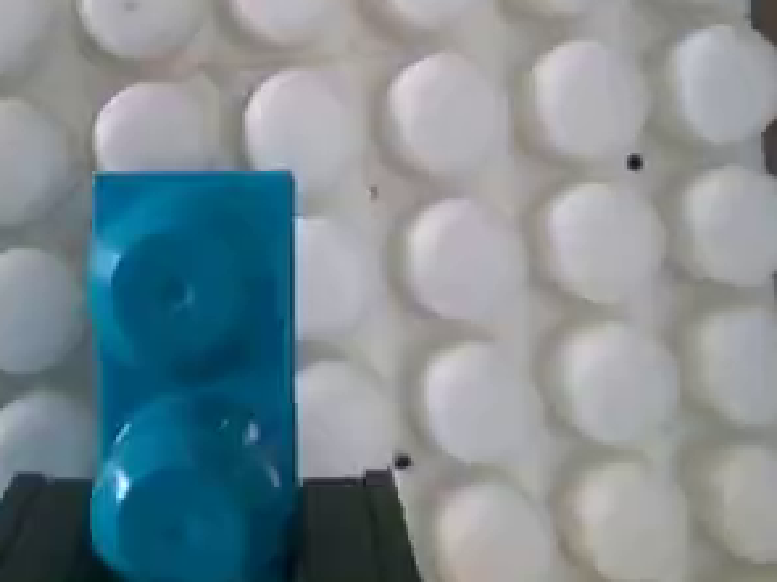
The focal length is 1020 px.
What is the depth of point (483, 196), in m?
0.225
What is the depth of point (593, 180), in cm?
22.5
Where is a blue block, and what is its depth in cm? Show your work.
Location: (193, 251)
Endpoints: (101, 391), (291, 391)
Size in pixels = 291 - 101 = 190 px
Real size ≈ 2.5 cm
Distance from the camera = focal length × real size / size in pixels = 1020 × 2.5 / 190 = 13.4 cm
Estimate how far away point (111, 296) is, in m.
0.130
